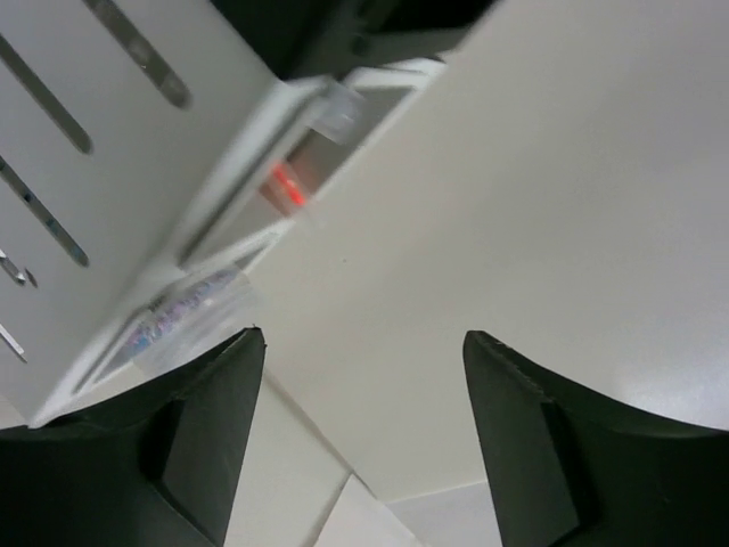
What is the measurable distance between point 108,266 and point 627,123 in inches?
14.94

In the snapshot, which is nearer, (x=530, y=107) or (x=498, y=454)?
(x=498, y=454)

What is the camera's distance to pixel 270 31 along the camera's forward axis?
0.252 feet

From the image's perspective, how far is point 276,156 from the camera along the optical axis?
0.110 meters

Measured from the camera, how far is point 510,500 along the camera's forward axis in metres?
0.099

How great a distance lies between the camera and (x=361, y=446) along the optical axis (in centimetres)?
73.0

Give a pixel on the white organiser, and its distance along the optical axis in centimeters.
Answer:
(115, 172), 11.1 centimeters

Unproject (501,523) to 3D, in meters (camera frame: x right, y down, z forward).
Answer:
(0.034, 0.060, 0.107)

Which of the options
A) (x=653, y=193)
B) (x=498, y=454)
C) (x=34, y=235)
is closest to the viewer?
(x=498, y=454)

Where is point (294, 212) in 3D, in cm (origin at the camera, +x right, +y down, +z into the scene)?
(-2.9, -2.6, 19.6)

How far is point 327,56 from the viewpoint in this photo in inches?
3.28

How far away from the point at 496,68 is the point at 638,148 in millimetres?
132

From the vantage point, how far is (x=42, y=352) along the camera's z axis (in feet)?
0.507

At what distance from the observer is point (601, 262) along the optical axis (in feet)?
1.344

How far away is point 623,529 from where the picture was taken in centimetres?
6.1

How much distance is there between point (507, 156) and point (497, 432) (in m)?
0.347

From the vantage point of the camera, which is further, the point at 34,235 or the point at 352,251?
the point at 352,251

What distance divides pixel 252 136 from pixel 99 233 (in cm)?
5.8
